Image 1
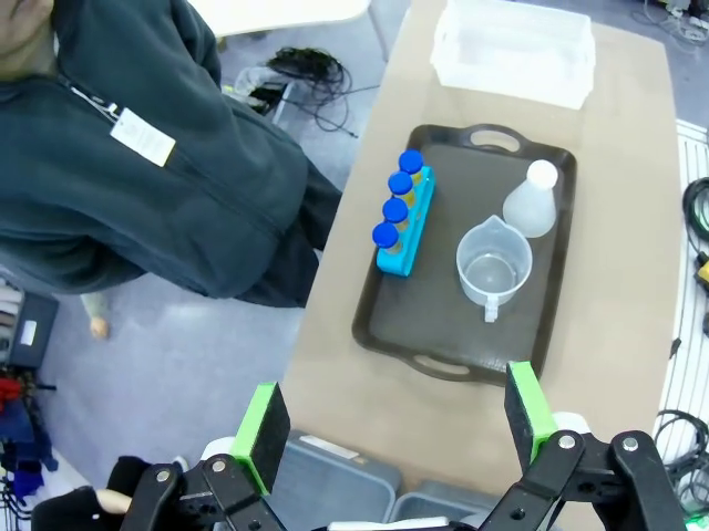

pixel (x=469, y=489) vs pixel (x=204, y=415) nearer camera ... pixel (x=469, y=489)
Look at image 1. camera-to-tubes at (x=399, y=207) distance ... 53.8 centimetres
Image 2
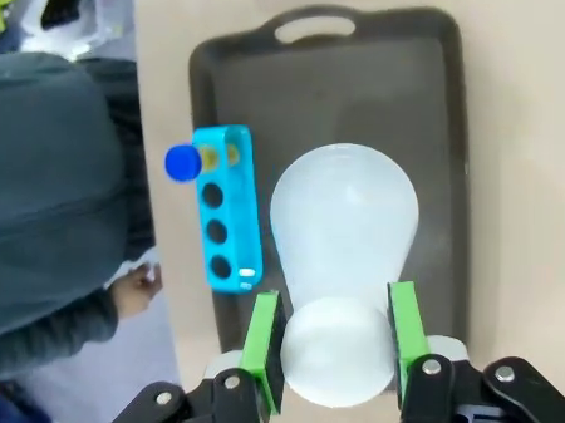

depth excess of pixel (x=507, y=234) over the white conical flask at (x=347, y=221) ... 22.0 centimetres
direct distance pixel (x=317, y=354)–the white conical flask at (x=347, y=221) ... 7.8 centimetres
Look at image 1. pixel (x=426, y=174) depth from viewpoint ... 60.0 centimetres
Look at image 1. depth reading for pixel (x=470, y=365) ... 56.4 centimetres
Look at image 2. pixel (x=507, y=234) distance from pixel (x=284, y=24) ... 30.6 centimetres
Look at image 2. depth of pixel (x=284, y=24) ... 42.7 centimetres
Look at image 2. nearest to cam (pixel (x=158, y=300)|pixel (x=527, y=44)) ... pixel (x=527, y=44)
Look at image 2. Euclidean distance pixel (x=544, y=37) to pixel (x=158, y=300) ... 171.9 centimetres
